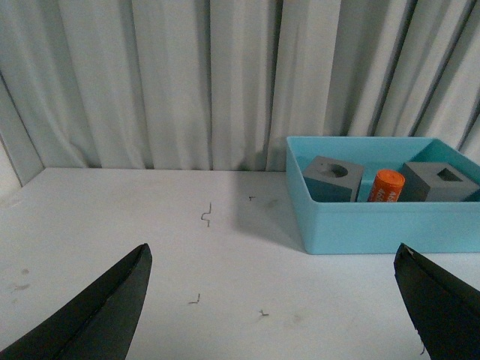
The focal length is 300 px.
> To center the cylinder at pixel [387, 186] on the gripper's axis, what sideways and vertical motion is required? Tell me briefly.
Shift 220 mm right and 164 mm down.
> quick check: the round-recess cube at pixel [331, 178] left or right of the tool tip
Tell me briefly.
From what I can see, right.
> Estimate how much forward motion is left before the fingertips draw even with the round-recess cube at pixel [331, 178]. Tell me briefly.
Approx. 358 mm.
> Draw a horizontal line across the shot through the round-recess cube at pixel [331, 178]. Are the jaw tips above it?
No.
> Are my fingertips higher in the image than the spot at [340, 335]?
Yes.
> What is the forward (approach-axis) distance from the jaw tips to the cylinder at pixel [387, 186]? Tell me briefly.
320 mm from the fingertips.
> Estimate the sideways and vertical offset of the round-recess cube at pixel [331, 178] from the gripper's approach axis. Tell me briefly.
The gripper should go 145 mm right and 170 mm down.
